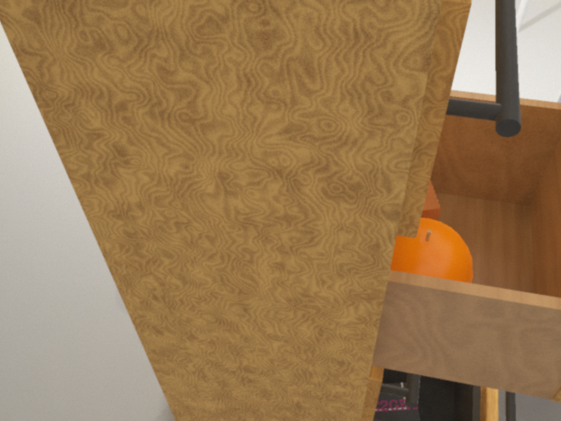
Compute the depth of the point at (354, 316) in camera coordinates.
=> 34.2 centimeters, roughly.
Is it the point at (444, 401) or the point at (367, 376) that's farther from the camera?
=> My answer is the point at (444, 401).
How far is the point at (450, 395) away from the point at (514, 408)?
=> They're about 9.9 centimeters apart.
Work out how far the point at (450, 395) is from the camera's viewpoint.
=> Roughly 74.7 centimeters from the viewpoint.
